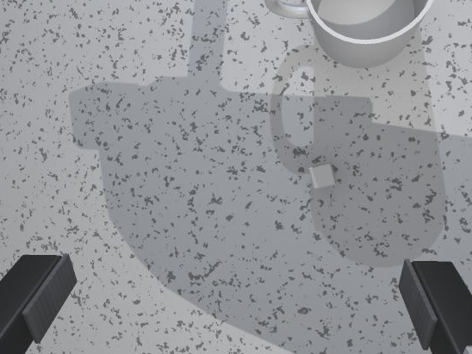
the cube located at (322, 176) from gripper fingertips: 21.1 centimetres
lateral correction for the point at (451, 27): right
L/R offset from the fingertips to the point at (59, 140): left 22.3 centimetres
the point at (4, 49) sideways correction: left 29.6 centimetres
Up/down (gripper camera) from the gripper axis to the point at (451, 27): up
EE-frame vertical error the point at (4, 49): up 0.2 centimetres
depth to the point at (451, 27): 31.6 centimetres
